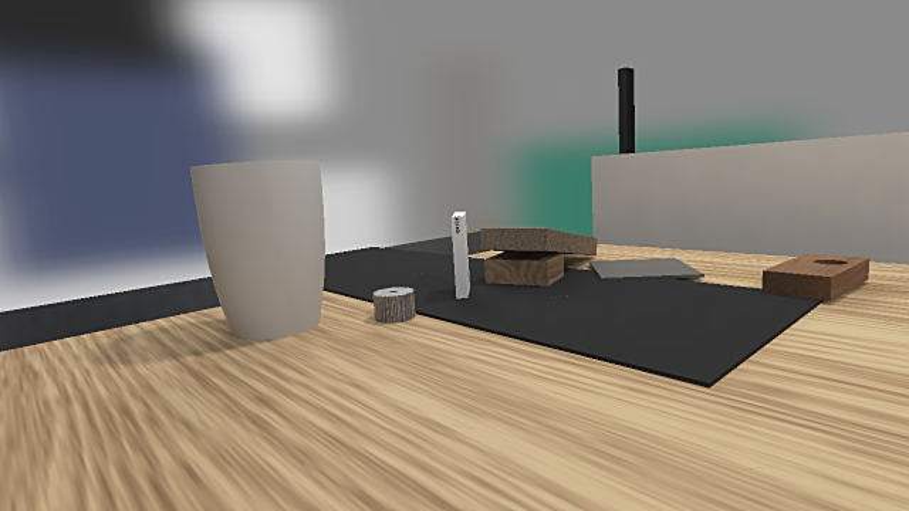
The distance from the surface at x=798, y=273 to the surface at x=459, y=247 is 278 millimetres.
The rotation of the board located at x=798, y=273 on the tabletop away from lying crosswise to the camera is 38 degrees.
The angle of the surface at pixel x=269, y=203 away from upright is 2 degrees.
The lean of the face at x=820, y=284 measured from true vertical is 0 degrees.
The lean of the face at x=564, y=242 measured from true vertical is 0 degrees.
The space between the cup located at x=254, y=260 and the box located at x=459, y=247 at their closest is 112 millimetres.
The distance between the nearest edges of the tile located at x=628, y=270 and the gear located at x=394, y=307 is 195 millimetres.
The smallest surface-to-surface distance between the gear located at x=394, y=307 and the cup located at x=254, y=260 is 42 millimetres.
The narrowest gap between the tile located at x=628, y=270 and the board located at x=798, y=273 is 64 millimetres.
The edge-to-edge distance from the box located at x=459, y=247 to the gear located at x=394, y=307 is 49 millimetres.
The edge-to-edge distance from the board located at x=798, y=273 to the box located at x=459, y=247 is 250 millimetres.
